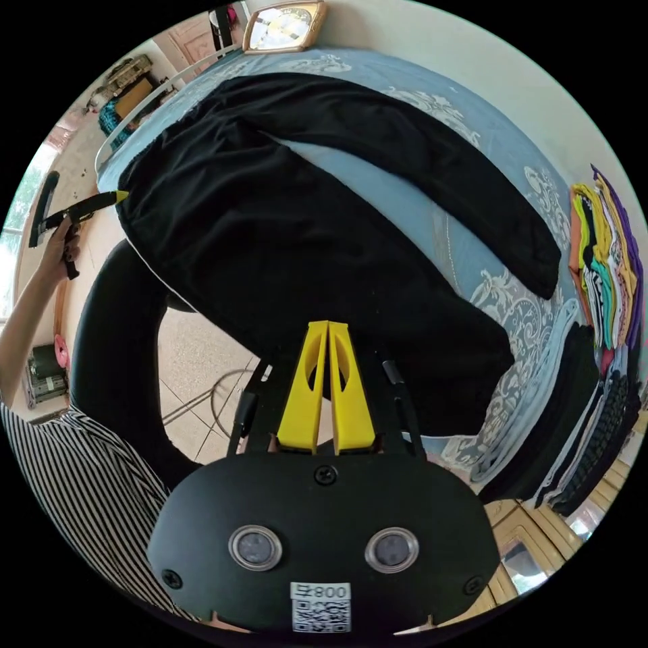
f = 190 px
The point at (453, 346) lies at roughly 19 centimetres from the camera.
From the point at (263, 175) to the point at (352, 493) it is 29 centimetres.
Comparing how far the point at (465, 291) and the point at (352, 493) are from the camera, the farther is the point at (465, 291).
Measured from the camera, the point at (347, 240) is 19 centimetres away.
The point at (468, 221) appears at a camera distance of 18 centimetres.
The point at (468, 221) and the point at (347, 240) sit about 17 centimetres from each other.
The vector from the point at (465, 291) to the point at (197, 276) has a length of 33 centimetres.
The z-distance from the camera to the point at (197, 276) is 19 centimetres.
